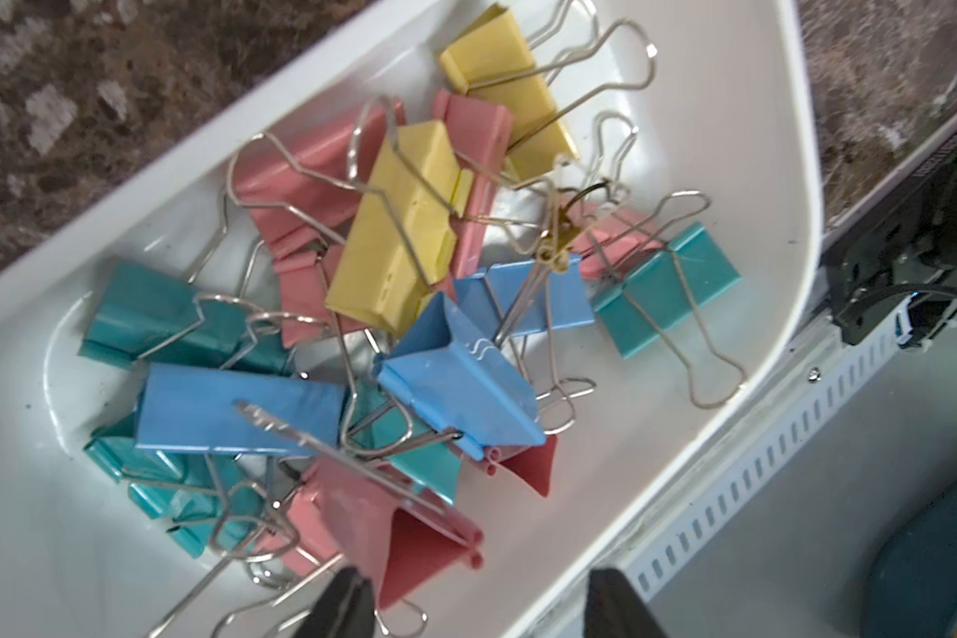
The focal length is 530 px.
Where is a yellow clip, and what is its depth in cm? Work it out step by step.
Position in the image: (379, 291)
Edge pixels: (371, 326), (444, 124)
Apparent span = sqrt((444 - 371)**2 + (326 - 124)**2) = 215 px
Physical span ~ 5.2 cm
Distance from the camera = focal length * physical span / apparent span = 530 * 5.2 / 215 = 12.8 cm
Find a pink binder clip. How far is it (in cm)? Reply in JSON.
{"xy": [263, 176], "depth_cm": 13.6}
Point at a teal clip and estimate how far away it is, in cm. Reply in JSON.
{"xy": [147, 308], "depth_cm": 13.7}
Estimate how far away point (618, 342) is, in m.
0.206
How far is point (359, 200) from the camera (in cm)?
15.0
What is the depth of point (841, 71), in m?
0.260
